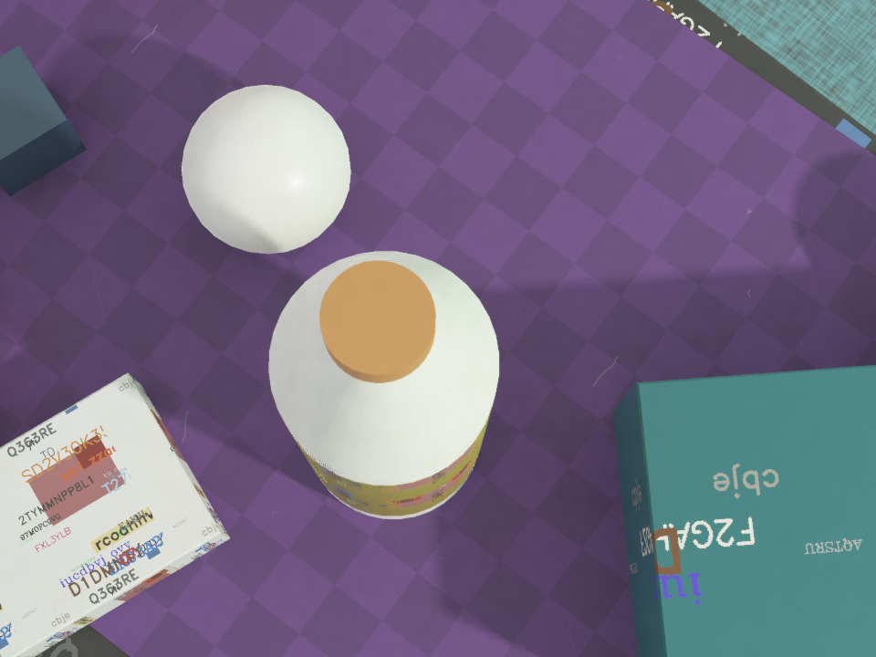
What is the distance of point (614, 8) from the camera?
64.1cm

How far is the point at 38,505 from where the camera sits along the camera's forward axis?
22.33 inches

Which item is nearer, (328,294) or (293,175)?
(328,294)

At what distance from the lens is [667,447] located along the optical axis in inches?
21.01

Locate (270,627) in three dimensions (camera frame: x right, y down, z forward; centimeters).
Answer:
(-6.4, 11.4, 58.9)

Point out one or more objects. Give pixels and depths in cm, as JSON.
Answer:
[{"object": "ball", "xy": [265, 169], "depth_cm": 56.0}]

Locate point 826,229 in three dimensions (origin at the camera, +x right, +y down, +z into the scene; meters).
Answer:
(0.157, -0.040, 0.623)

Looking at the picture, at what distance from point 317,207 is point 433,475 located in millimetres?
140

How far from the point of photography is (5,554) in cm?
56.4

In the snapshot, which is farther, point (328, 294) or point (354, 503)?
point (354, 503)

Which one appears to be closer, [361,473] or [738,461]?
[361,473]

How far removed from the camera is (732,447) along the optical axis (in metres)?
0.534

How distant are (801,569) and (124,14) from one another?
13.79 inches

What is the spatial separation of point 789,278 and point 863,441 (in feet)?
0.336

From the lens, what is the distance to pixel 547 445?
1.981ft

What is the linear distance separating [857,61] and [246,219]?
2.968ft

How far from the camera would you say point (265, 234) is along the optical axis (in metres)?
0.573

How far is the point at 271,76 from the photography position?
0.634m
